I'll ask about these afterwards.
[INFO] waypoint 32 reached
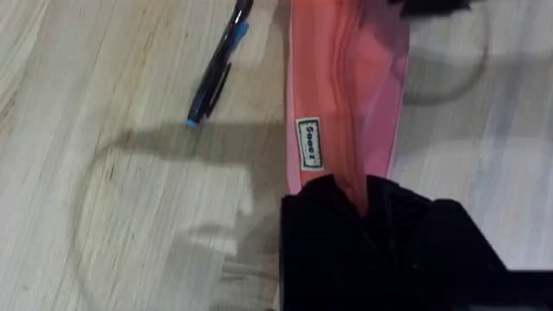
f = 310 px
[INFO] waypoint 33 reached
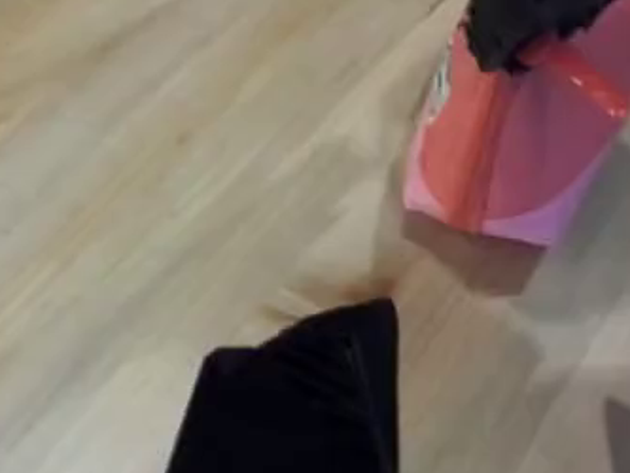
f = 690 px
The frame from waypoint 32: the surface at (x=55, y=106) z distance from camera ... 23.5 cm
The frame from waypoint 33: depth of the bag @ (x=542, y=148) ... 27.5 cm
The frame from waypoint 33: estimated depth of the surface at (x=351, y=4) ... 43.2 cm
